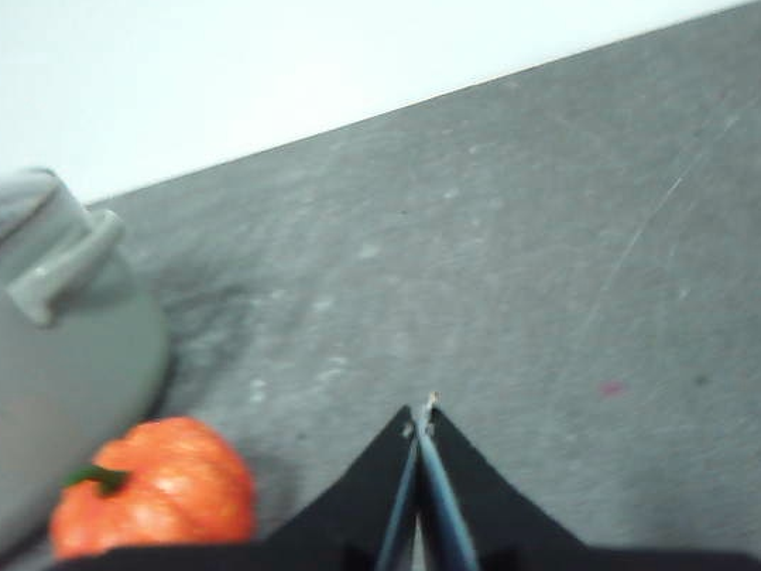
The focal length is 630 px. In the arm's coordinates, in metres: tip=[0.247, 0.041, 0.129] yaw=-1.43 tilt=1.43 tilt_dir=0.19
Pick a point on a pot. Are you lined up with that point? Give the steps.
Pot: pixel (43, 387)
Spot straight below the gripper: below the image
Error right in the image ~ -0.207 m
Error up in the image ~ 0.147 m
Image right, in the arm's axes = (cos(yaw), sin(yaw)) = (cos(-1.43), sin(-1.43)) = (0.140, -0.990)
Image up, in the arm's axes = (-sin(yaw), cos(yaw)) = (0.990, 0.140)
Move = error right * image right + error up * image up = -0.207 * (0.140, -0.990) + 0.147 * (0.990, 0.140) = (0.117, 0.226) m
Target = tip + move = (0.247, 0.041) + (0.117, 0.226) = (0.364, 0.267) m
Length of the move = sqrt(0.117**2 + 0.226**2) = 0.254 m
Lined up (within 0.02 m)? 0.254 >= 0.02, so no
